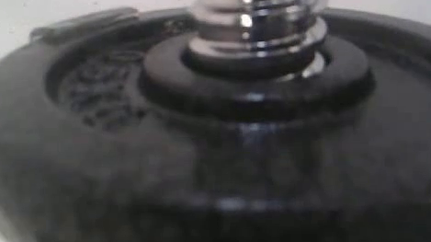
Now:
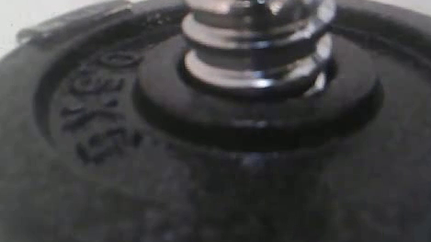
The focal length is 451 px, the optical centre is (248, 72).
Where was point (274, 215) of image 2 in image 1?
on the gripper
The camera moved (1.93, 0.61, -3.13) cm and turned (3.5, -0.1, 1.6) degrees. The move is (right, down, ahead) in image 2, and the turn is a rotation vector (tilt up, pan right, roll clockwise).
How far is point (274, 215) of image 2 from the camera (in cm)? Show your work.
Match in image 1: it moves with the camera, so can't triangulate
Depth ≈ 7.3 cm
